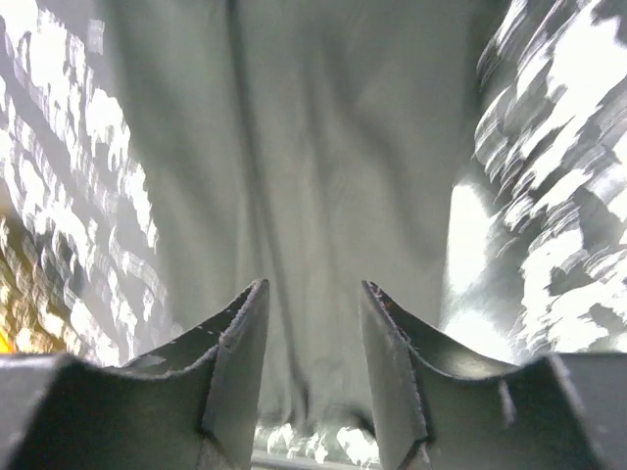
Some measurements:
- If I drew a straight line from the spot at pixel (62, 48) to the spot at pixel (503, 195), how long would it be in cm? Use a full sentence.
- Measured in 3D, the distance from the spot at pixel (62, 48) to the spot at pixel (503, 195) is 31.8cm.
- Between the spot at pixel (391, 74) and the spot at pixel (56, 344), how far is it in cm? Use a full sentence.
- The spot at pixel (56, 344) and the spot at pixel (391, 74) are 49.9cm apart.
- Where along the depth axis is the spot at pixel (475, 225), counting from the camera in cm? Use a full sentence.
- The camera sees the spot at pixel (475, 225) at a depth of 24.3cm.
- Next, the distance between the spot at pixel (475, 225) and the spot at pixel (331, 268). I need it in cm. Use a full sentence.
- The distance from the spot at pixel (475, 225) to the spot at pixel (331, 268) is 10.7cm.
